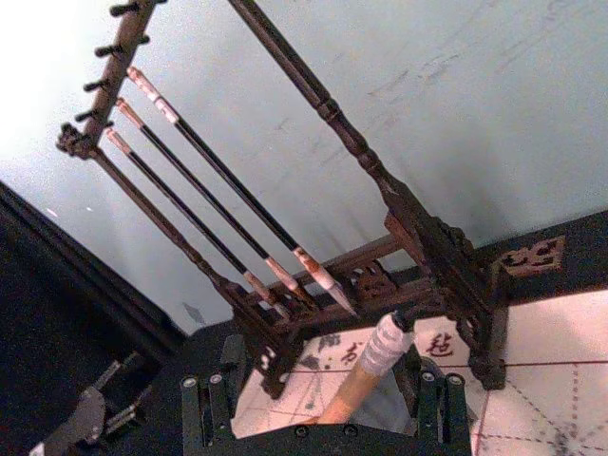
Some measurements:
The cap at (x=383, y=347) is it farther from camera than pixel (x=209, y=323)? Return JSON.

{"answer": false}

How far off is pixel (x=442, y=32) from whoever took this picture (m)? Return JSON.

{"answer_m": 0.276}

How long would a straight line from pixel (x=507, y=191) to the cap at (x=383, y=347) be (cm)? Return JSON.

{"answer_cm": 25.1}

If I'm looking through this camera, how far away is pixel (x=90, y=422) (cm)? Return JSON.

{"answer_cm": 40.5}

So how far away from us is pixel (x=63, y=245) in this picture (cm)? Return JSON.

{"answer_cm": 94.9}

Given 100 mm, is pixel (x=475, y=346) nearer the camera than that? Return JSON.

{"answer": false}

